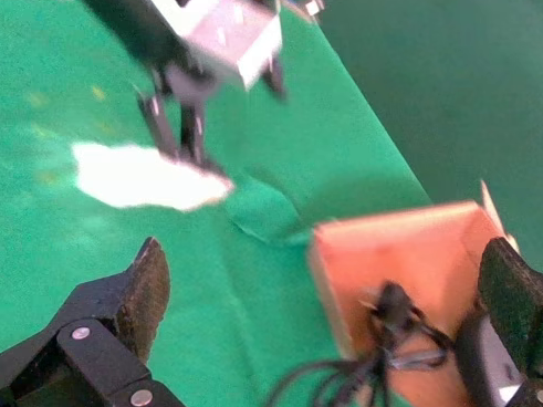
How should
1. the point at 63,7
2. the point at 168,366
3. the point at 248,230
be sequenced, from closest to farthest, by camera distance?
the point at 168,366 < the point at 248,230 < the point at 63,7

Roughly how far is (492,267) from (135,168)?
427 mm

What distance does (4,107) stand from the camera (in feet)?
1.764

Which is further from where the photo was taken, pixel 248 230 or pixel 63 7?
pixel 63 7

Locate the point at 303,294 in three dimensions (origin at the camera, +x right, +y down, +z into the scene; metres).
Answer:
(0.030, 0.084, 0.440)

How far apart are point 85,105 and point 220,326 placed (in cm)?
31.1

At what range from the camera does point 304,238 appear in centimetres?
47.7

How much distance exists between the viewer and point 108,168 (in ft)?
1.642

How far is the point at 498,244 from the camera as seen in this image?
0.438 feet

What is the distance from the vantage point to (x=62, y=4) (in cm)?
68.2

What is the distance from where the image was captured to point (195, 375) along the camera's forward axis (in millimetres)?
377

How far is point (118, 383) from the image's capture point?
8.5cm

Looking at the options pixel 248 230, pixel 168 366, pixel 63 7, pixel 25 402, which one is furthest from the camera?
pixel 63 7

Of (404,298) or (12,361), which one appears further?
(404,298)

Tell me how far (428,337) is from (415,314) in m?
0.024

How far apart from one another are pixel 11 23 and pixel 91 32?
0.098m

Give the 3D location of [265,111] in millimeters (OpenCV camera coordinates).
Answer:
(-6, -114, 603)

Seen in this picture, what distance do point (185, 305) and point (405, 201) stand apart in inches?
10.74

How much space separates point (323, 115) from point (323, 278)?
0.870ft

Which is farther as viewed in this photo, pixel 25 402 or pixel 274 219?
pixel 274 219

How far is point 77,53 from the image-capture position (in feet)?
2.027

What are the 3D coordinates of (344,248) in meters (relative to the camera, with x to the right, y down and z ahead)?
(0.071, 0.043, 0.461)

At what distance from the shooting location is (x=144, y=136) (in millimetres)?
538
